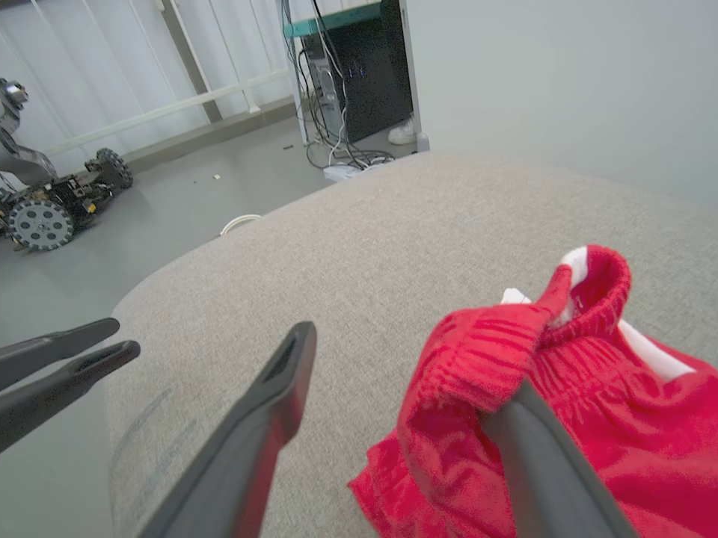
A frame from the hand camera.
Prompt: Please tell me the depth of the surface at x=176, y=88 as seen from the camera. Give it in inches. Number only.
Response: 80

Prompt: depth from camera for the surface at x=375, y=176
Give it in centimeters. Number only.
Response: 50

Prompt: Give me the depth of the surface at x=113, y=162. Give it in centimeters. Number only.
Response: 195

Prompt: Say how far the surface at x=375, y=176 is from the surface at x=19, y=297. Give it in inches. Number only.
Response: 59

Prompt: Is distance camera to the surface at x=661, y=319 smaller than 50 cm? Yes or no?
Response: yes

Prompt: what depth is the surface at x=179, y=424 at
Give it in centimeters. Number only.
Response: 24

